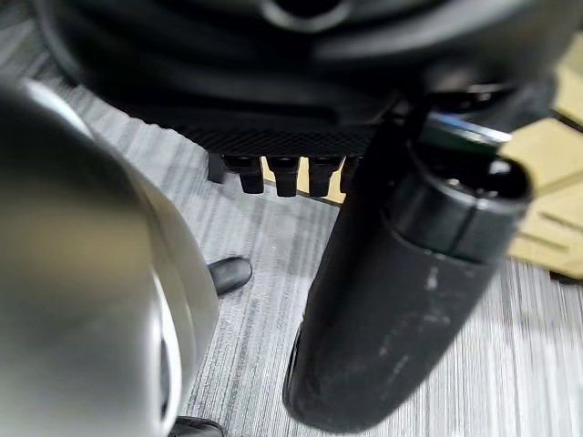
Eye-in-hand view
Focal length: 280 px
Weighing pixel (287, 139) against pixel (76, 271) for camera distance, the nearer is pixel (287, 139).
The camera is separated from pixel (38, 190) by ten centimetres.
The z-distance from the camera to pixel (33, 350) is nine centimetres.
